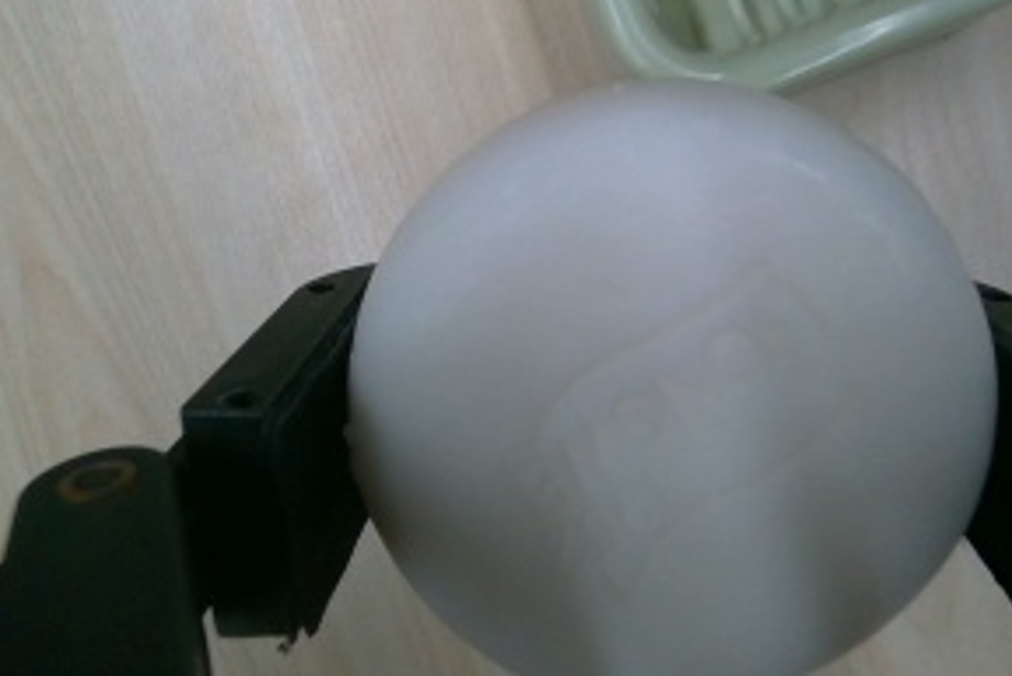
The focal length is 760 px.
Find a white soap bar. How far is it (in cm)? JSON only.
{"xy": [670, 380], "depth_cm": 6.5}
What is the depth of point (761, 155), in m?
0.07
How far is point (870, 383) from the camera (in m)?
0.07
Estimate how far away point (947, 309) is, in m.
0.07
